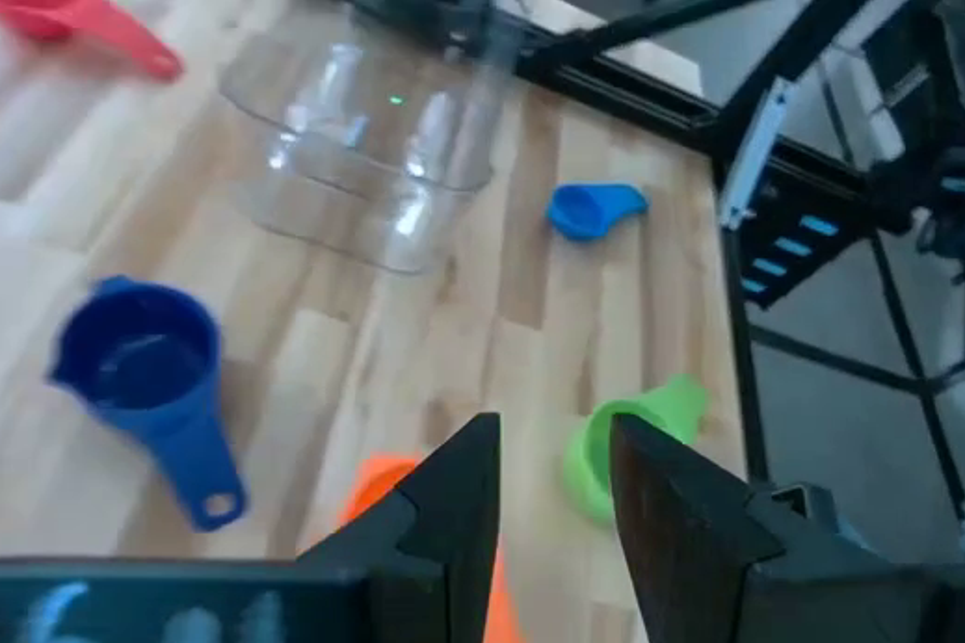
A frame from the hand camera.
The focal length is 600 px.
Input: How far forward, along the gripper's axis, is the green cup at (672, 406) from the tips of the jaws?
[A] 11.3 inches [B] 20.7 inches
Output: [A] 11.3 inches
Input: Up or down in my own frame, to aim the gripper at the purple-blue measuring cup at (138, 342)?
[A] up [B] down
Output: [B] down
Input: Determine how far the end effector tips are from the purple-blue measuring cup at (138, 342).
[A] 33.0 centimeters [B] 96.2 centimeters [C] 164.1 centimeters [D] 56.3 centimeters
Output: [A] 33.0 centimeters
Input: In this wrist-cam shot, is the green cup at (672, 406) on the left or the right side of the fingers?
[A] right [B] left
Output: [A] right
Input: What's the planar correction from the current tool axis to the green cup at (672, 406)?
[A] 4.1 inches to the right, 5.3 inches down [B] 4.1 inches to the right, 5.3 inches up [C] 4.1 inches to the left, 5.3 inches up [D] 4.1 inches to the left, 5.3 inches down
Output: [A] 4.1 inches to the right, 5.3 inches down
